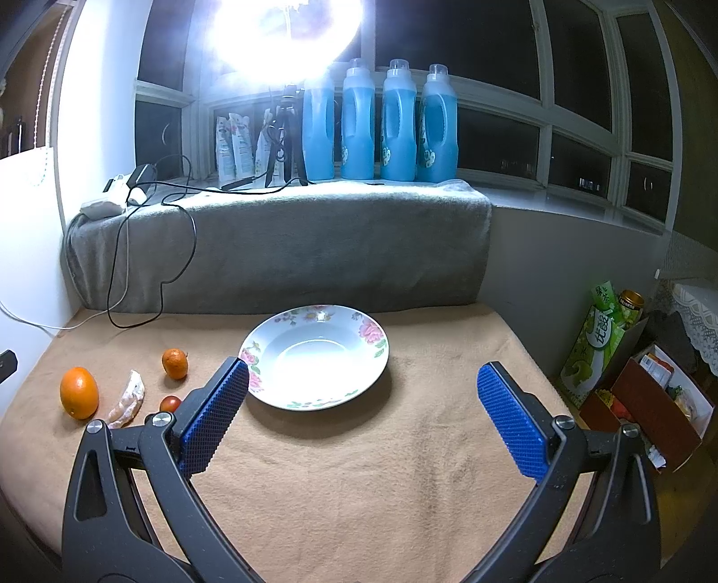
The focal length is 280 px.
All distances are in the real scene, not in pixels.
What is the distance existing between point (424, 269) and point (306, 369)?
0.222 meters

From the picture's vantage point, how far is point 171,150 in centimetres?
82.0

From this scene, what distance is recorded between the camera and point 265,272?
0.397 m

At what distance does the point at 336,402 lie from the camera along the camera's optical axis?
24.5 cm

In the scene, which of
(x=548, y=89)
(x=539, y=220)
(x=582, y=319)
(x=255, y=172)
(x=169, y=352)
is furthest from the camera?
(x=548, y=89)

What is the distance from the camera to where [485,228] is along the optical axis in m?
0.376

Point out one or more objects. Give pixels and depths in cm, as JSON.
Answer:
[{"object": "flowered plate", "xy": [354, 323], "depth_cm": 36.0}]

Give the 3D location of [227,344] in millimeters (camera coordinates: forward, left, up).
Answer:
(357, 192, -87)

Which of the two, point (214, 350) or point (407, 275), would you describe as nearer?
point (214, 350)

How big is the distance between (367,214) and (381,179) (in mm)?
272

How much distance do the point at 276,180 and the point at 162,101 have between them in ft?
2.275

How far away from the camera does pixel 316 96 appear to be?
47.1 centimetres

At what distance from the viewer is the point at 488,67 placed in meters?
0.856

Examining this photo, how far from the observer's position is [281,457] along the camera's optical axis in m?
0.211

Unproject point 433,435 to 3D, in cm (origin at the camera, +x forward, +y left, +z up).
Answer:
(23.2, -7.0, -14.6)

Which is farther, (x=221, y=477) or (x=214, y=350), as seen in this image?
(x=214, y=350)

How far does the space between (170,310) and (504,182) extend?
129.9cm

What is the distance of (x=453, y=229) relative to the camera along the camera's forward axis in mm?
380
